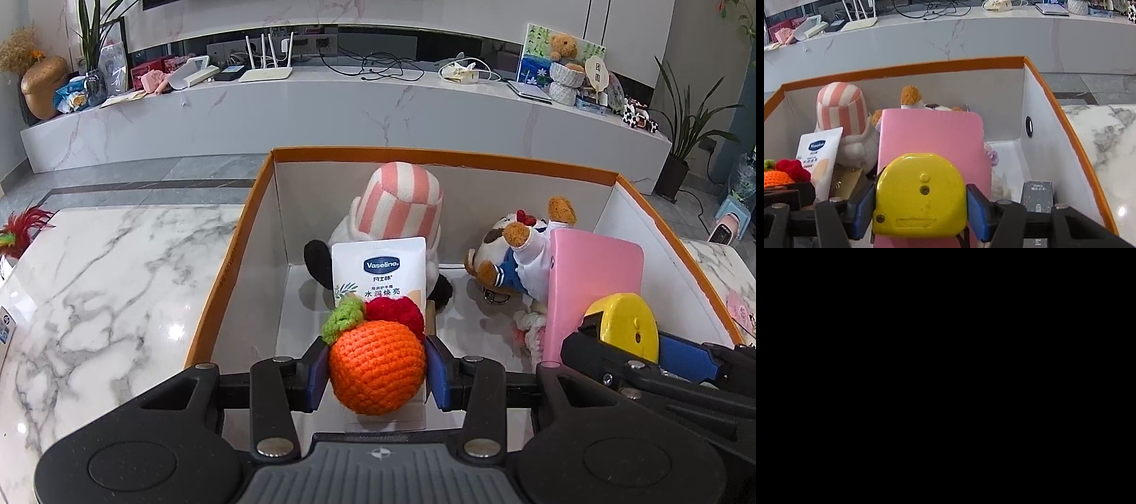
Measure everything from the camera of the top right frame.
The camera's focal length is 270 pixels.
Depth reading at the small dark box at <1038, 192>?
Around 18.8 cm.
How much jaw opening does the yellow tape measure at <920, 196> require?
I'd estimate 4.1 cm.
